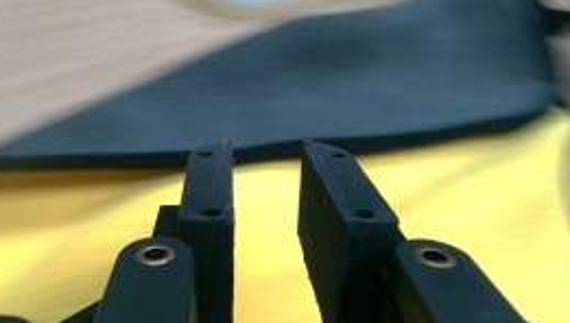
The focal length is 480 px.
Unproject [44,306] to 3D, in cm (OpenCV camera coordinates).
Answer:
(-7.4, 4.5, 13.8)

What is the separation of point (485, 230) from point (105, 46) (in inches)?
7.99

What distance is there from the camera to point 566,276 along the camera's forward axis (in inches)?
8.98

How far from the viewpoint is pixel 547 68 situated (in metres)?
0.34

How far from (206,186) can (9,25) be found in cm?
19.7

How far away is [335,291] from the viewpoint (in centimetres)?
8.0

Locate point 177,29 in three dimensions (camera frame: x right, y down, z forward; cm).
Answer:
(-6.0, -7.4, 25.9)

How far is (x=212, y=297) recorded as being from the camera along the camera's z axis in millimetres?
77

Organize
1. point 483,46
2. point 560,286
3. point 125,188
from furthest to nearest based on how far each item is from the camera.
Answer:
point 483,46, point 560,286, point 125,188

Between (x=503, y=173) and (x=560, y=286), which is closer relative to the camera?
(x=560, y=286)

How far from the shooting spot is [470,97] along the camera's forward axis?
0.30m

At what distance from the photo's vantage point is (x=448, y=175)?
24.8 cm

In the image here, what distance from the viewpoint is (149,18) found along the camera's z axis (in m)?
0.26

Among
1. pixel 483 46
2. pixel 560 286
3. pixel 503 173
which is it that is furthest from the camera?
pixel 483 46

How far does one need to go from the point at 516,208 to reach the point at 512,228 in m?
0.01

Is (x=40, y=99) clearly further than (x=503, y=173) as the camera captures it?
No

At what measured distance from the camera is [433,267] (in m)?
0.07

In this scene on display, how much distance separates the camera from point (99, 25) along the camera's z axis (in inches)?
9.48

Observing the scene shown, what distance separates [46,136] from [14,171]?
0.90 inches

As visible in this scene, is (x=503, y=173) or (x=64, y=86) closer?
(x=64, y=86)

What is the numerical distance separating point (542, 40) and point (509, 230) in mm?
176

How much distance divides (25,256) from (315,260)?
11.2 centimetres

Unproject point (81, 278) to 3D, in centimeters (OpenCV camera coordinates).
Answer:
(-6.8, 3.9, 15.0)
